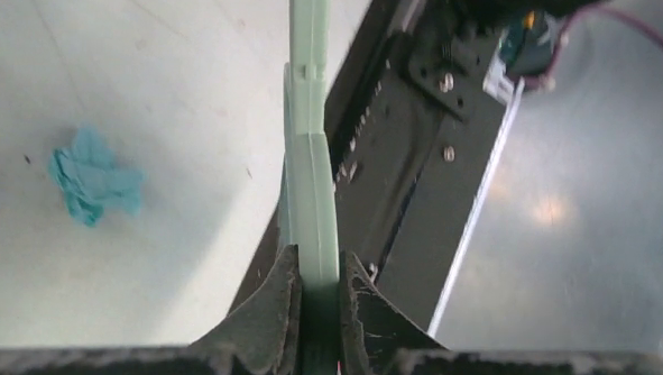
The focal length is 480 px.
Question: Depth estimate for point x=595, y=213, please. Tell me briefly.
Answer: Roughly 18.3 inches from the viewpoint.

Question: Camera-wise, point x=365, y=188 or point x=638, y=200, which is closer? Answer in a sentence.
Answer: Point x=365, y=188 sits closer.

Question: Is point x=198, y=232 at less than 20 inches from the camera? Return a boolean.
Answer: true

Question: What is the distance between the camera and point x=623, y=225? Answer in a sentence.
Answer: The camera is 19.2 inches from point x=623, y=225.

